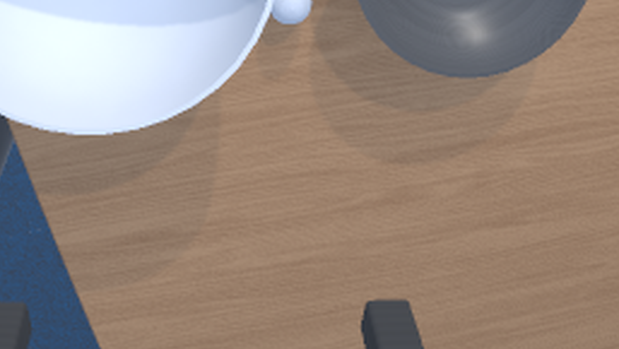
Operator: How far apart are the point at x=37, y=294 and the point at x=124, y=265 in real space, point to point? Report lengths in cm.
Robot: 93.0 cm
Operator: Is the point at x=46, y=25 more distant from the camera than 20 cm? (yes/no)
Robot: yes
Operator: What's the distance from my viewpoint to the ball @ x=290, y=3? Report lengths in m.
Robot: 0.396 m
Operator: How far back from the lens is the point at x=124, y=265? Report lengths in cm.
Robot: 51.1 cm
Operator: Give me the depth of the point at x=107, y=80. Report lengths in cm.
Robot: 38.5 cm
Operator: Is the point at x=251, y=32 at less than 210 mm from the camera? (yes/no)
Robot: no
